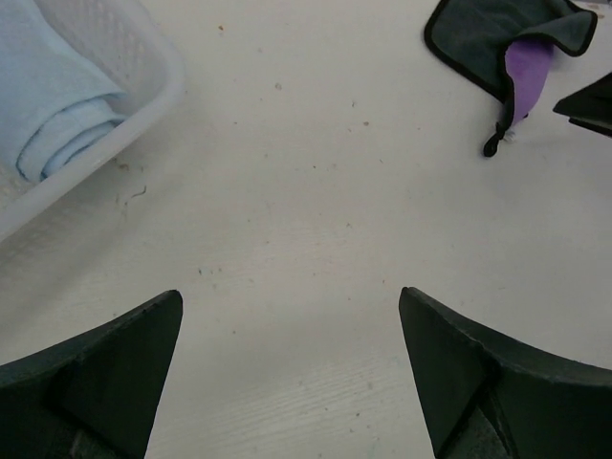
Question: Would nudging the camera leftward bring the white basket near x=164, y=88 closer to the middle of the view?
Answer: yes

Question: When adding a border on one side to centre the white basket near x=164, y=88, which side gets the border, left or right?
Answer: left

